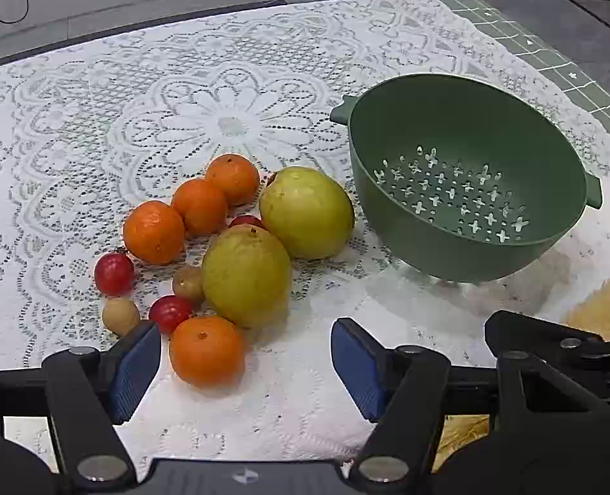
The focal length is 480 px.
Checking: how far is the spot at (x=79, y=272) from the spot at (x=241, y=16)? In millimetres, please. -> approx. 467 mm
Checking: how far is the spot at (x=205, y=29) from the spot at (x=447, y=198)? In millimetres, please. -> approx. 413 mm
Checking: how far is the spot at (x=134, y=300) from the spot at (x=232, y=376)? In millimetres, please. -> approx. 103 mm
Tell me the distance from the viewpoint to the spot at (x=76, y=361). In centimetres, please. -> approx. 9.3 cm
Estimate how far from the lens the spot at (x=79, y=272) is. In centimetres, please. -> approx. 34.8 cm
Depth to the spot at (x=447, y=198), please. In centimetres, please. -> approx. 42.6 cm
